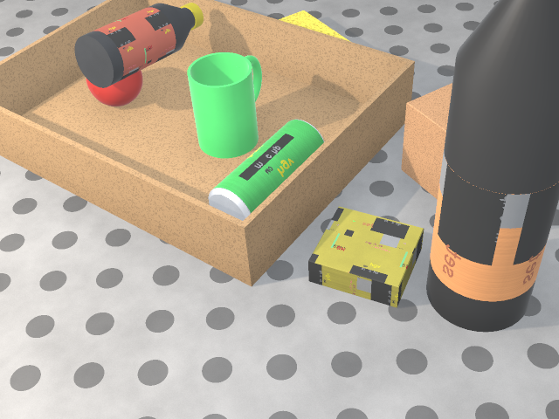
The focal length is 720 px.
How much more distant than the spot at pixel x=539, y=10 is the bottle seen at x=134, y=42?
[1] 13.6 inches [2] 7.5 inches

1

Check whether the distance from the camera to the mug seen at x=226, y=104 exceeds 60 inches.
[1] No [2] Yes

1

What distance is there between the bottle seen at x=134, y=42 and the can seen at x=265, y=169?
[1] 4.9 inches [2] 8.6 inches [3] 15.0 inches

2

